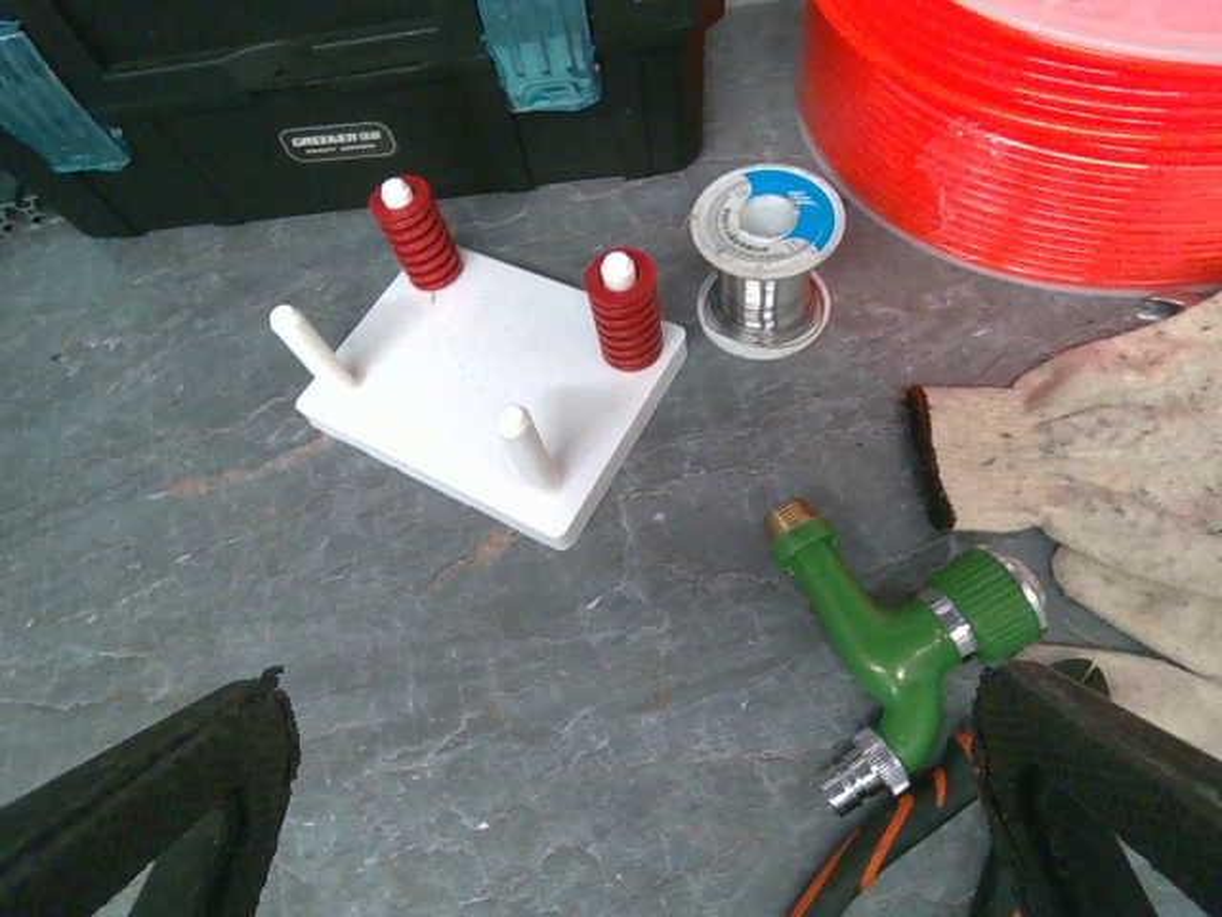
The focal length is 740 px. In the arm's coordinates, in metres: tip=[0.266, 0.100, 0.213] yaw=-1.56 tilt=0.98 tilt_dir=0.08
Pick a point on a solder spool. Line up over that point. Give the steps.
Solder spool: pixel (766, 220)
Where the gripper would land: (681, 810)
Offset right in the image ~ 0.049 m
Offset up in the image ~ 0.224 m
Image right, in the arm's axes = (cos(yaw), sin(yaw)) = (cos(-1.56), sin(-1.56)) = (0.011, -1.000)
Image up, in the arm's axes = (-sin(yaw), cos(yaw)) = (1.000, 0.011)
Move = offset right * image right + offset up * image up = 0.049 * (0.011, -1.000) + 0.224 * (1.000, 0.011) = (0.225, -0.047) m
Target = tip + move = (0.266, 0.100) + (0.225, -0.047) = (0.491, 0.053) m
Length of the move = sqrt(0.225**2 + (-0.047)**2) = 0.230 m
Already lined up (within 0.02 m)? 0.230 >= 0.02, so no
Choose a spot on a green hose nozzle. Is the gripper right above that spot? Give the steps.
Green hose nozzle: pixel (978, 610)
Where the gripper would land: (681, 810)
Offset right in the image ~ 0.108 m
Offset up in the image ~ 0.060 m
Image right, in the arm's axes = (cos(yaw), sin(yaw)) = (cos(-1.56), sin(-1.56)) = (0.011, -1.000)
Image up, in the arm's axes = (-sin(yaw), cos(yaw)) = (1.000, 0.011)
Move = offset right * image right + offset up * image up = 0.108 * (0.011, -1.000) + 0.060 * (1.000, 0.011) = (0.061, -0.107) m
Target = tip + move = (0.266, 0.100) + (0.061, -0.107) = (0.327, -0.007) m
Length of the move = sqrt(0.061**2 + (-0.107)**2) = 0.123 m
Lined up (within 0.02 m)? 0.123 >= 0.02, so no
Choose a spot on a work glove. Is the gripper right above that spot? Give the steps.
Work glove: pixel (1096, 453)
Where the gripper would land: (681, 810)
Offset right in the image ~ 0.177 m
Offset up in the image ~ 0.130 m
Image right, in the arm's axes = (cos(yaw), sin(yaw)) = (cos(-1.56), sin(-1.56)) = (0.011, -1.000)
Image up, in the arm's axes = (-sin(yaw), cos(yaw)) = (1.000, 0.011)
Move = offset right * image right + offset up * image up = 0.177 * (0.011, -1.000) + 0.130 * (1.000, 0.011) = (0.132, -0.176) m
Target = tip + move = (0.266, 0.100) + (0.132, -0.176) = (0.398, -0.076) m
Length of the move = sqrt(0.132**2 + (-0.176)**2) = 0.220 m
Lined up (within 0.02 m)? 0.220 >= 0.02, so no
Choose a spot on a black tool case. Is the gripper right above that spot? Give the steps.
Black tool case: pixel (256, 109)
Where the gripper would land: (681, 810)
Offset right in the image ~ -0.192 m
Offset up in the image ~ 0.309 m
Image right, in the arm's axes = (cos(yaw), sin(yaw)) = (cos(-1.56), sin(-1.56)) = (0.011, -1.000)
Image up, in the arm's axes = (-sin(yaw), cos(yaw)) = (1.000, 0.011)
Move = offset right * image right + offset up * image up = -0.192 * (0.011, -1.000) + 0.309 * (1.000, 0.011) = (0.307, 0.195) m
Target = tip + move = (0.266, 0.100) + (0.307, 0.195) = (0.573, 0.295) m
Length of the move = sqrt(0.307**2 + 0.195**2) = 0.364 m
Lined up (within 0.02 m)? 0.364 >= 0.02, so no
